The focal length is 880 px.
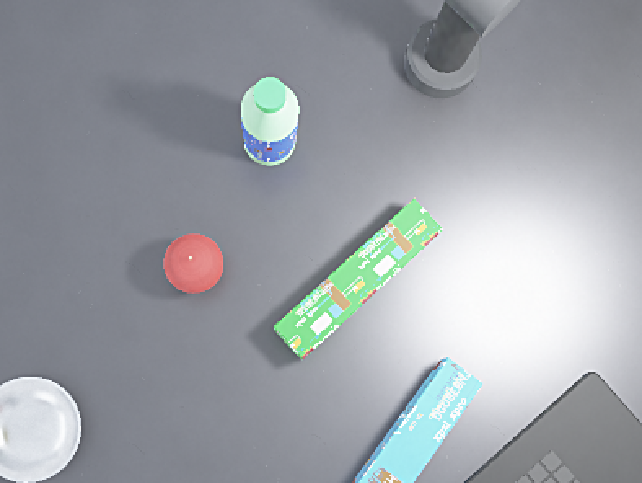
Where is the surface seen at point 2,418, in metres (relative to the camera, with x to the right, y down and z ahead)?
(-0.326, 0.181, 0.882)

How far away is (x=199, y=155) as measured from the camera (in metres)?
0.950

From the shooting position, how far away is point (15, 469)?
86.6 centimetres

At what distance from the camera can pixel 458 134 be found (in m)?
0.972

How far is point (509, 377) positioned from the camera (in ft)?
3.044

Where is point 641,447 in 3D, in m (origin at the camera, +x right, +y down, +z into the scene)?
(0.333, 0.214, 0.911)

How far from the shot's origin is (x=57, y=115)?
949 mm

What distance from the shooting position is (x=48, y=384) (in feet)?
2.871

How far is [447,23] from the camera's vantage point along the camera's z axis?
2.781 feet

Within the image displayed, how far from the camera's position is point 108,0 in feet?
3.199
